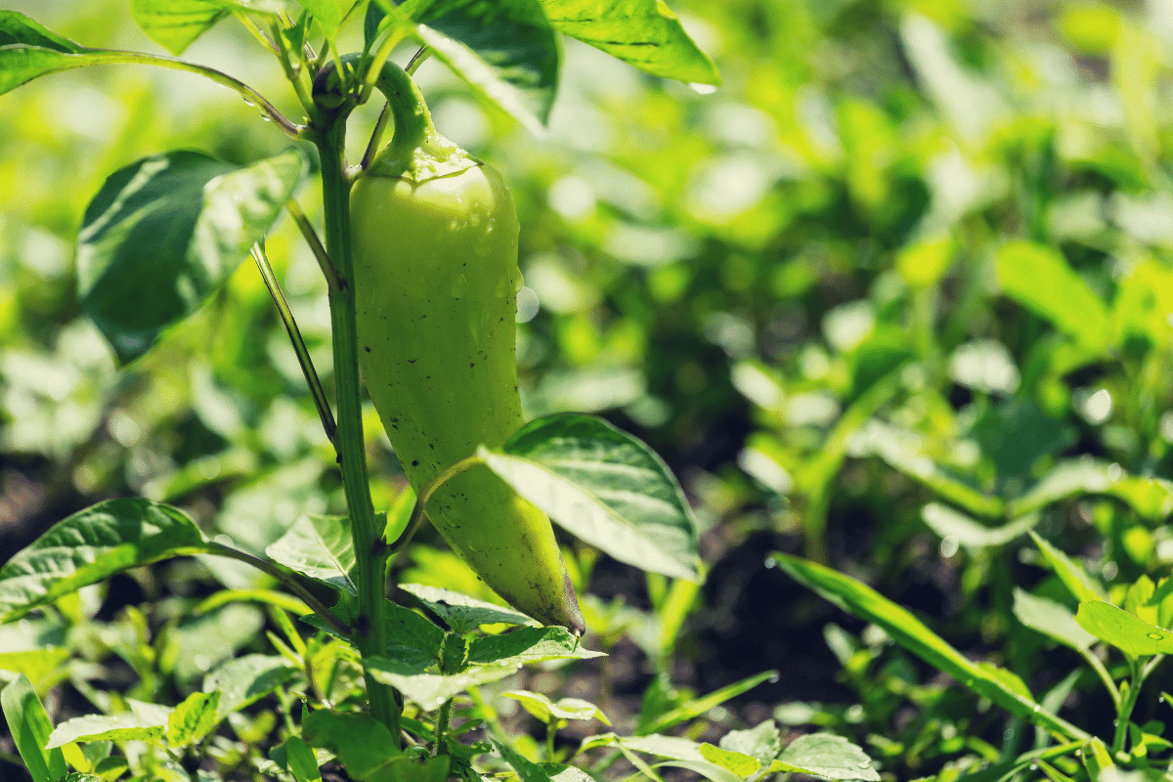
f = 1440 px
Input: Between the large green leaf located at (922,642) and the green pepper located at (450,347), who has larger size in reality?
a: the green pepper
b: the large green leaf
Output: a
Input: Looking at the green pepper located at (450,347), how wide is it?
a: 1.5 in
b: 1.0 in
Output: a
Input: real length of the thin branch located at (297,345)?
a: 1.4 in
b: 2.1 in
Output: b
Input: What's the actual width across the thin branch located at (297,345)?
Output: 0.1 in
